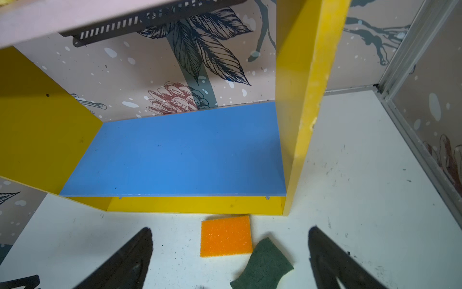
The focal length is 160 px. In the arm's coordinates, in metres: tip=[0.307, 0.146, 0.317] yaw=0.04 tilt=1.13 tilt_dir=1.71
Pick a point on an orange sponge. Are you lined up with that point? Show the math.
Orange sponge: at (225, 234)
Spot straight below the gripper: (259, 265)
Offset right in the image ≈ -0.070 m
Offset up in the image ≈ 0.053 m
Image right, in the arm's axes = (cos(yaw), sin(yaw)) = (cos(0.04), sin(0.04)) = (0.999, 0.040)
Image up, in the arm's axes = (-sin(yaw), cos(yaw)) = (-0.040, 0.999)
Move = offset right * image right + offset up * image up = -0.070 * (0.999, 0.040) + 0.053 * (-0.040, 0.999) = (-0.072, 0.050) m
Goal = tip + move = (0.307, 0.146) + (-0.072, 0.050) = (0.235, 0.196) m
Distance to move = sqrt((-0.072)^2 + 0.050^2) = 0.088 m
Lined up (within 0.02 m)? 0.088 >= 0.02, so no
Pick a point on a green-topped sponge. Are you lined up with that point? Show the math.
Green-topped sponge: at (268, 265)
Spot straight below the gripper: (259, 265)
Offset right in the image ≈ 0.018 m
Offset up in the image ≈ -0.001 m
Image right, in the arm's axes = (cos(yaw), sin(yaw)) = (cos(0.04), sin(0.04)) = (0.999, 0.040)
Image up, in the arm's axes = (-sin(yaw), cos(yaw)) = (-0.040, 0.999)
Move = offset right * image right + offset up * image up = 0.018 * (0.999, 0.040) + (-0.001) * (-0.040, 0.999) = (0.018, 0.000) m
Goal = tip + move = (0.307, 0.146) + (0.018, 0.000) = (0.325, 0.146) m
Distance to move = sqrt(0.018^2 + 0.000^2) = 0.018 m
Lined up (within 0.02 m)? 0.018 < 0.02, so yes
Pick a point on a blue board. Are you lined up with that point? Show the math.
Blue board: at (210, 152)
Spot straight below the gripper: (259, 265)
Offset right in the image ≈ -0.074 m
Offset up in the image ≈ 0.173 m
Image right, in the arm's axes = (cos(yaw), sin(yaw)) = (cos(0.04), sin(0.04)) = (0.999, 0.040)
Image up, in the arm's axes = (-sin(yaw), cos(yaw)) = (-0.040, 0.999)
Move = offset right * image right + offset up * image up = -0.074 * (0.999, 0.040) + 0.173 * (-0.040, 0.999) = (-0.081, 0.170) m
Goal = tip + move = (0.307, 0.146) + (-0.081, 0.170) = (0.226, 0.316) m
Distance to move = sqrt((-0.081)^2 + 0.170^2) = 0.188 m
Lined up (within 0.02 m)? 0.188 >= 0.02, so no
